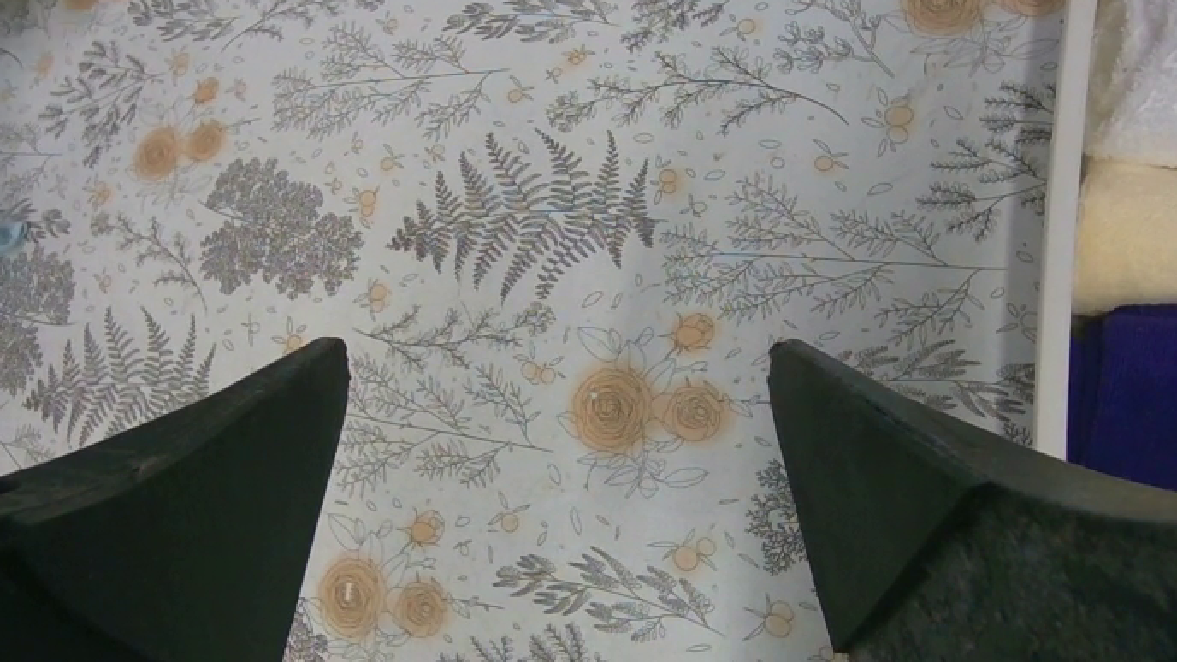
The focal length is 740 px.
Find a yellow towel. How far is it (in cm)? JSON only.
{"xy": [1176, 228], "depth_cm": 26.6}
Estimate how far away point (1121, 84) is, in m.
0.264
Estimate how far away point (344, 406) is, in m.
0.151
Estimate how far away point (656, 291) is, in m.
0.382
